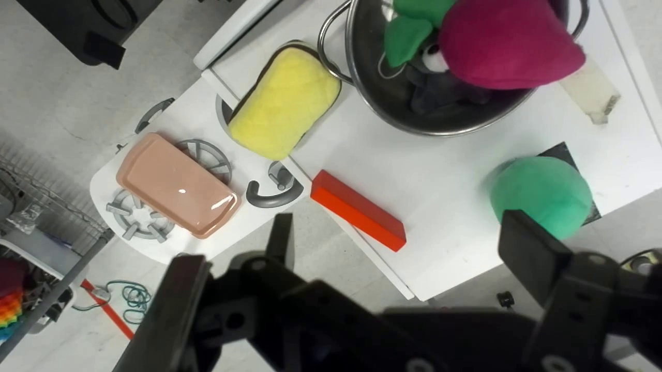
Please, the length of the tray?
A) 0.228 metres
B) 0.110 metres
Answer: A
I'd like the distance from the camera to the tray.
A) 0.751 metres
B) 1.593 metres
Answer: A
